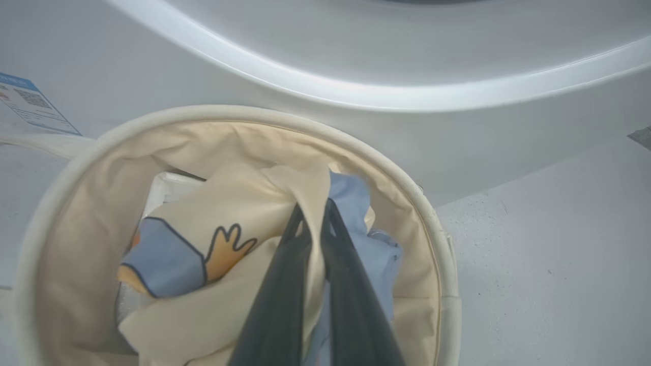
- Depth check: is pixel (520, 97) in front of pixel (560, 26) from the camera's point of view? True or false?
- false
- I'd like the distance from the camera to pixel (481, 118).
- ~0.217m
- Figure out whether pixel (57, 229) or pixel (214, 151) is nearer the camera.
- pixel (57, 229)
